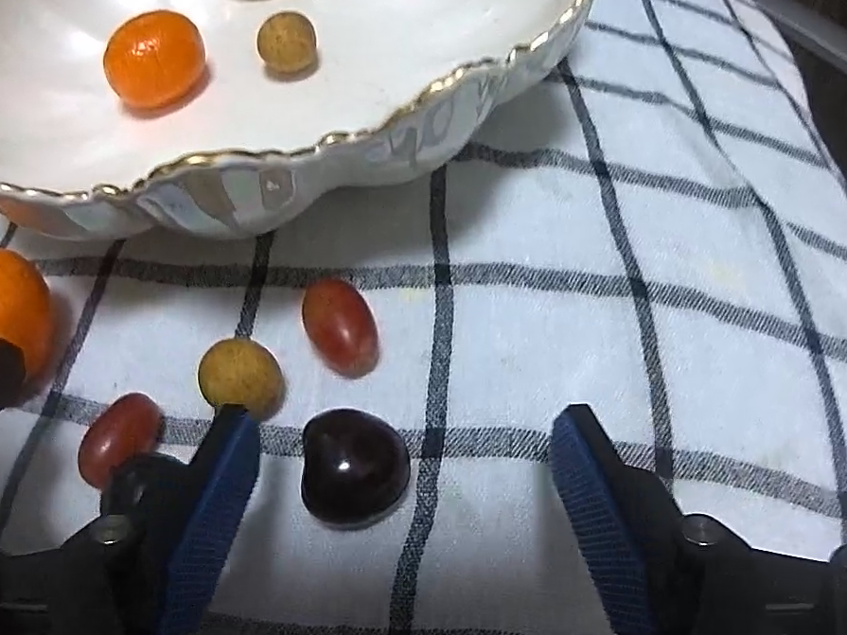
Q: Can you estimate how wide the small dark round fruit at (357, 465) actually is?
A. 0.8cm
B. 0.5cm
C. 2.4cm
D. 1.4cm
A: C. 2.4cm
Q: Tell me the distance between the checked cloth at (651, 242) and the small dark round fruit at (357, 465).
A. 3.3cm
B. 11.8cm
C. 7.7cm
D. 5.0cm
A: B. 11.8cm
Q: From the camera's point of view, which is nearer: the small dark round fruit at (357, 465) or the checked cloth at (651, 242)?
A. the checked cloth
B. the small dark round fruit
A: B. the small dark round fruit
